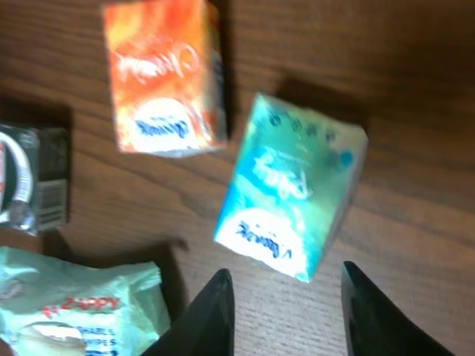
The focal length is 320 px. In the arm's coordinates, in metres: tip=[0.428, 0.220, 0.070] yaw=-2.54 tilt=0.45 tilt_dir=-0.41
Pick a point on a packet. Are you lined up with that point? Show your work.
Packet: at (303, 152)
Spot straight below the gripper: (305, 251)
Error right in the image ≈ -0.001 m
Error up in the image ≈ 0.042 m
Image right, in the arm's axes = (cos(yaw), sin(yaw)) = (cos(-2.54), sin(-2.54)) = (-0.824, -0.566)
Image up, in the arm's axes = (-sin(yaw), cos(yaw)) = (0.566, -0.824)
Move = error right * image right + error up * image up = -0.001 * (-0.824, -0.566) + 0.042 * (0.566, -0.824) = (0.025, -0.034) m
New position = tip + move = (0.428, 0.220) + (0.025, -0.034) = (0.453, 0.186) m
Length of the move = sqrt(0.025^2 + (-0.034)^2) = 0.042 m
Lined up (within 0.02 m)? 0.042 >= 0.02, so no
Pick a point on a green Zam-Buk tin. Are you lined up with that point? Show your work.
Green Zam-Buk tin: at (17, 154)
Spot straight below the gripper: (305, 251)
Error right in the image ≈ -0.170 m
Error up in the image ≈ 0.042 m
Image right, in the arm's axes = (cos(yaw), sin(yaw)) = (cos(-2.54), sin(-2.54)) = (-0.824, -0.566)
Image up, in the arm's axes = (-sin(yaw), cos(yaw)) = (0.566, -0.824)
Move = error right * image right + error up * image up = -0.170 * (-0.824, -0.566) + 0.042 * (0.566, -0.824) = (0.164, 0.062) m
New position = tip + move = (0.428, 0.220) + (0.164, 0.062) = (0.592, 0.282) m
Length of the move = sqrt(0.164^2 + 0.062^2) = 0.175 m
Lined up (within 0.02 m)? 0.175 >= 0.02, so no
